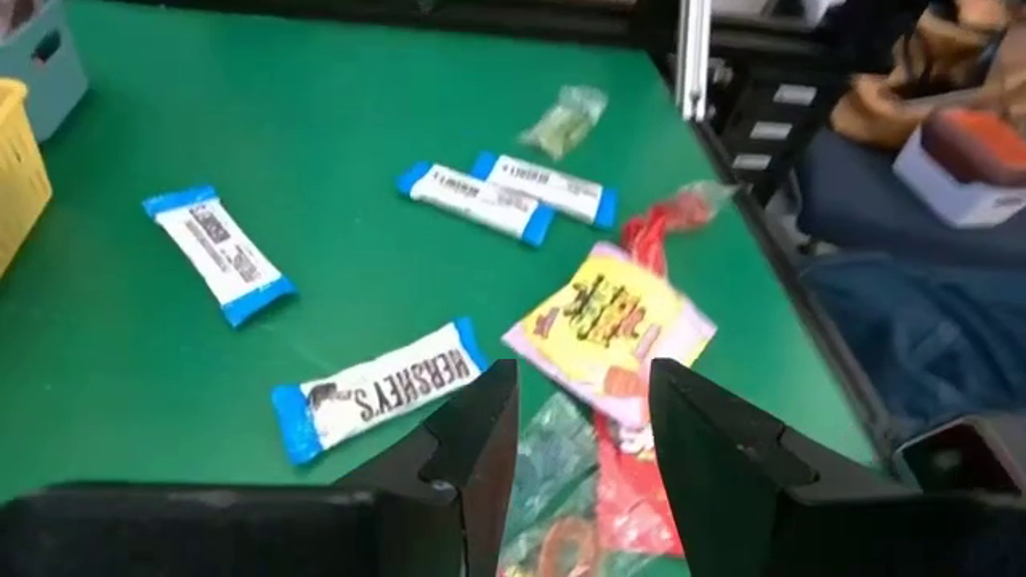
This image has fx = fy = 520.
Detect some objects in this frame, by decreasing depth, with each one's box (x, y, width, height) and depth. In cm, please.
- blue chair: [795, 128, 231, 138], 91.1 cm
- white box: [893, 128, 133, 100], 88.0 cm
- clear plastic candy bag: [521, 87, 87, 73], 37.7 cm
- red plastic wrapper: [620, 181, 117, 95], 32.9 cm
- gray plastic basket: [0, 0, 88, 141], 27.5 cm
- yellow pink candy bag: [503, 242, 212, 186], 25.1 cm
- yellow plastic basket: [0, 79, 51, 197], 24.1 cm
- clear plastic candy bag: [505, 393, 91, 142], 22.3 cm
- red candy bag: [595, 183, 141, 373], 21.0 cm
- red plastic wrapper: [595, 414, 88, 142], 20.9 cm

